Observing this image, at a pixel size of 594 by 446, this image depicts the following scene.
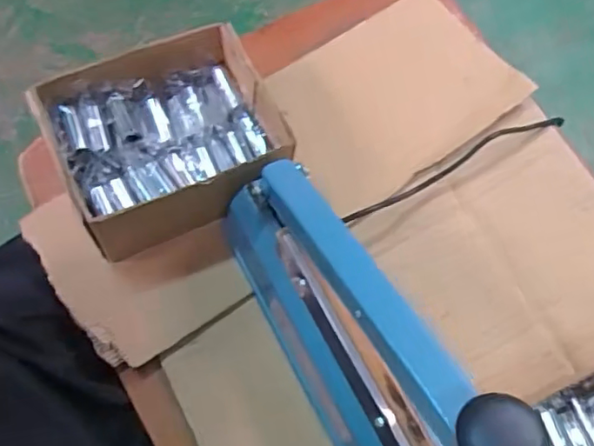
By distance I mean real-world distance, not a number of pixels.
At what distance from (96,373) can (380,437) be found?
251mm

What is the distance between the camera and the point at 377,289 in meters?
0.381

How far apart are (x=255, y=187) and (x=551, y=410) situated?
1.001 ft

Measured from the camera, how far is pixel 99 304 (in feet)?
1.661

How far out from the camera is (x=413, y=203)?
0.576m

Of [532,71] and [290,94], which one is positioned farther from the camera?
[532,71]

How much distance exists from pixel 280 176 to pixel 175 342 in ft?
0.567

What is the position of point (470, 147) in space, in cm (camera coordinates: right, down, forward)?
(17.4, -7.5, 58.5)

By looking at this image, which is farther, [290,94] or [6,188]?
[6,188]

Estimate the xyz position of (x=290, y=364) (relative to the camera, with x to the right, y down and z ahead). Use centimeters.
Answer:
(-0.5, 12.3, 49.5)

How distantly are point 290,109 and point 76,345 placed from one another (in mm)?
309

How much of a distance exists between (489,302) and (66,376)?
0.389m

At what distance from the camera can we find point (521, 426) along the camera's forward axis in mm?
288

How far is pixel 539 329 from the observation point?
538mm

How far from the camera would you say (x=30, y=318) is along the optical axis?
496 millimetres

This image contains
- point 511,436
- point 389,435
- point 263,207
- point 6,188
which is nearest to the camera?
point 511,436

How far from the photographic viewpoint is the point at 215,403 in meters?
0.497

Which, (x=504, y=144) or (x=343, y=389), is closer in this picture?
(x=343, y=389)

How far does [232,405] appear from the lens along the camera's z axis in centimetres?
49.7

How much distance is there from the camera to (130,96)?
545 millimetres

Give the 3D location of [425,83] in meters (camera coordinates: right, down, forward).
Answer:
(0.139, -0.150, 0.634)

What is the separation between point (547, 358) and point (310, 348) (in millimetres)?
224

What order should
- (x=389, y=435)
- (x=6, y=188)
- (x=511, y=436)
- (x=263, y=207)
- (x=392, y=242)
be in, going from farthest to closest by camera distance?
(x=6, y=188), (x=392, y=242), (x=263, y=207), (x=389, y=435), (x=511, y=436)
